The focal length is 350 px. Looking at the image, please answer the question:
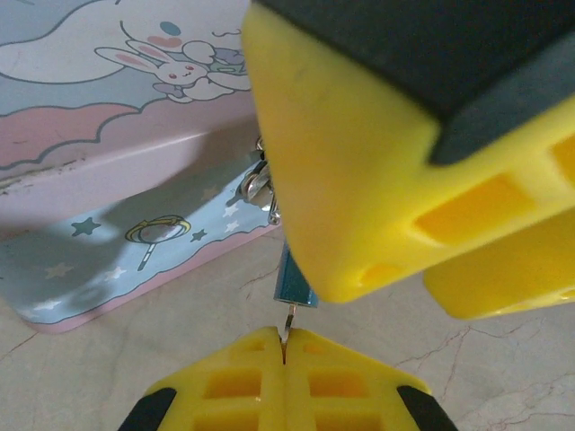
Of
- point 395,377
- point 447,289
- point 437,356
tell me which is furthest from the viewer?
point 437,356

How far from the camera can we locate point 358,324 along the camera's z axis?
143mm

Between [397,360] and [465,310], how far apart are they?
62mm

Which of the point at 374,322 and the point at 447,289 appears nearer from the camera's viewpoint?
the point at 447,289

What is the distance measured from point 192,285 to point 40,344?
52 mm

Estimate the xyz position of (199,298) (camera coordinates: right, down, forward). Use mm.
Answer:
(-32, 31, 135)

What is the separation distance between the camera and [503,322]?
161 millimetres

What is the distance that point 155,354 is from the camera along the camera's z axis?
119mm

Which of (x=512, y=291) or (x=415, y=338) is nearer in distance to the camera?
(x=512, y=291)

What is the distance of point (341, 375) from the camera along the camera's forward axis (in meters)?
0.072

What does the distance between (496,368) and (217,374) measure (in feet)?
0.429

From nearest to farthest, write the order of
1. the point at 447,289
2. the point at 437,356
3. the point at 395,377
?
1. the point at 395,377
2. the point at 447,289
3. the point at 437,356

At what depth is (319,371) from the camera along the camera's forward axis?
71 mm

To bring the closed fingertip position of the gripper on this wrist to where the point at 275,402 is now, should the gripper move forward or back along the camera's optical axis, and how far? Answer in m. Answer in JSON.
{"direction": "back", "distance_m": 0.033}

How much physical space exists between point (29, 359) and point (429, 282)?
12.3cm

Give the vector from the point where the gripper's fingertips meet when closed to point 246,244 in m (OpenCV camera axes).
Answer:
(-0.016, -0.023, 0.061)

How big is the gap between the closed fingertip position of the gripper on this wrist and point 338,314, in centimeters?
5.6

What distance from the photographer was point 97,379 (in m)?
0.111

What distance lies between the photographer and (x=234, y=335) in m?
0.129

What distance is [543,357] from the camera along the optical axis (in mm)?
154

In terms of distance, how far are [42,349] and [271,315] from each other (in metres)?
0.077

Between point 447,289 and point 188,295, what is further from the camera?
point 188,295

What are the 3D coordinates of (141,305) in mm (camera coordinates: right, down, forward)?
(-51, 32, 128)

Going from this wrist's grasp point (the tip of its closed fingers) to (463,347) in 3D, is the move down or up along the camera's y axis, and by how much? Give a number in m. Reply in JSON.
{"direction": "down", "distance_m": 0.020}

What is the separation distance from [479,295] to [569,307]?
0.138m

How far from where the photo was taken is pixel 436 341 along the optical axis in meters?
0.147

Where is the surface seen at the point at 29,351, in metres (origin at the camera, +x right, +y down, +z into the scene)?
(-0.080, 0.043, 0.111)
